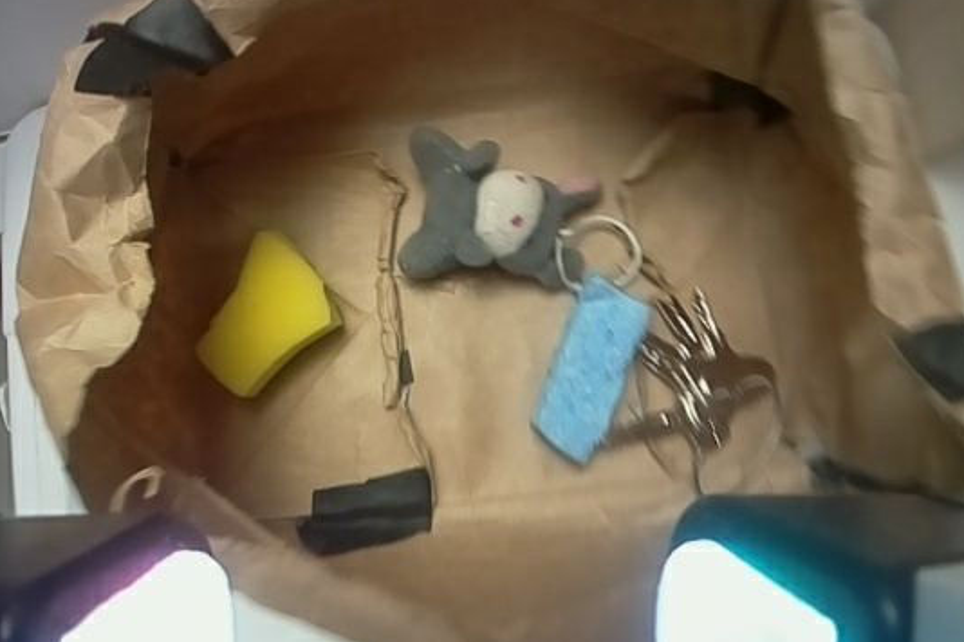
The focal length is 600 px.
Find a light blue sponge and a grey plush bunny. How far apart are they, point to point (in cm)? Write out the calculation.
Light blue sponge: pixel (609, 321), depth ~ 23.3 cm
Grey plush bunny: pixel (484, 213), depth ~ 22.2 cm
Gap across the image ~ 6.4 cm
Depth gap = 23.3 - 22.2 = 1.1 cm
Distance = sqrt(gap across the image**2 + depth gap**2) = sqrt(6.4**2 + 1.1**2) = 6.5 cm
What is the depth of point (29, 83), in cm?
25.9
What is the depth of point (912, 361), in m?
0.140
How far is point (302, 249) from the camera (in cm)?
26.2
